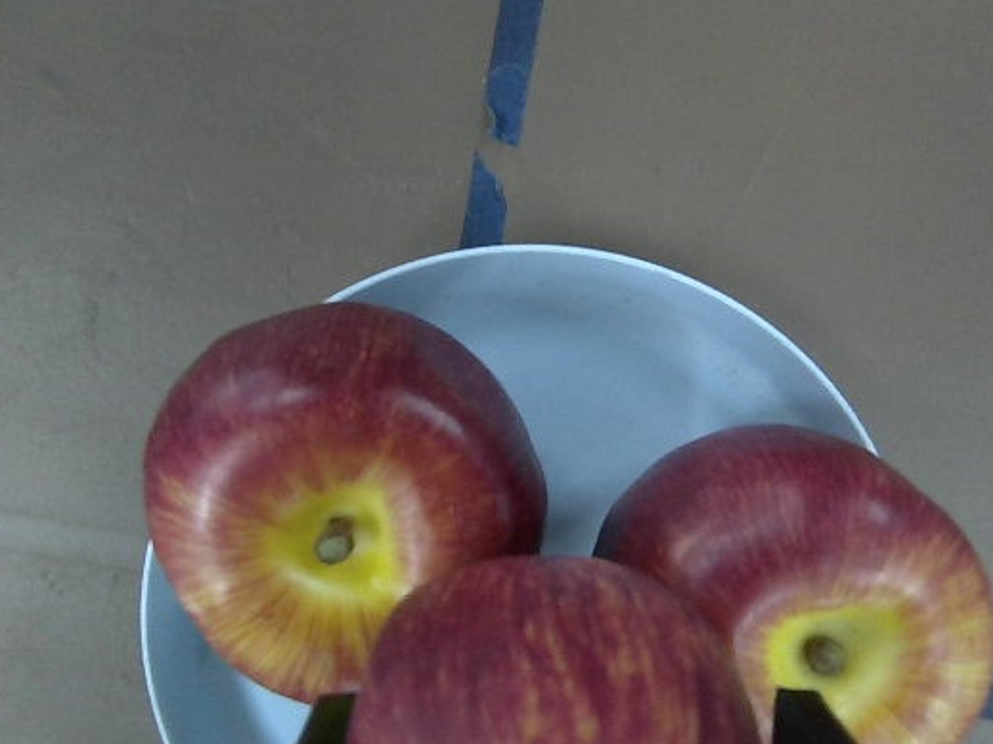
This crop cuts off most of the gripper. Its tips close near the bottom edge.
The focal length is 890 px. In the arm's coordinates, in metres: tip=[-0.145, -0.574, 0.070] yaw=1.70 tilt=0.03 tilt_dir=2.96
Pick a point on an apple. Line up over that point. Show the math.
Apple: at (339, 456)
Going straight down, the gripper lands at: (545, 614)
Gap right in the image: about -0.038 m
Gap up in the image: about 0.051 m
Image right, in the arm's axes = (cos(yaw), sin(yaw)) = (cos(1.70), sin(1.70)) = (-0.129, 0.992)
Image up, in the arm's axes = (-sin(yaw), cos(yaw)) = (-0.992, -0.129)
Move = gap right * image right + gap up * image up = -0.038 * (-0.129, 0.992) + 0.051 * (-0.992, -0.129) = (-0.046, -0.044) m
New position = tip + move = (-0.145, -0.574) + (-0.046, -0.044) = (-0.191, -0.618) m
Distance to move = sqrt((-0.046)^2 + (-0.044)^2) = 0.064 m
Lined up already (within 0.02 m)? 0.064 >= 0.02, so no
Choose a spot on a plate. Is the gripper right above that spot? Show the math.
Plate: at (624, 360)
Going straight down, the gripper lands at: (545, 614)
Gap right in the image: about 0.021 m
Gap up in the image: about 0.065 m
Image right, in the arm's axes = (cos(yaw), sin(yaw)) = (cos(1.70), sin(1.70)) = (-0.129, 0.992)
Image up, in the arm's axes = (-sin(yaw), cos(yaw)) = (-0.992, -0.129)
Move = gap right * image right + gap up * image up = 0.021 * (-0.129, 0.992) + 0.065 * (-0.992, -0.129) = (-0.067, 0.012) m
New position = tip + move = (-0.145, -0.574) + (-0.067, 0.012) = (-0.212, -0.562) m
Distance to move = sqrt((-0.067)^2 + 0.012^2) = 0.068 m
Lined up (within 0.02 m)? 0.068 >= 0.02, so no
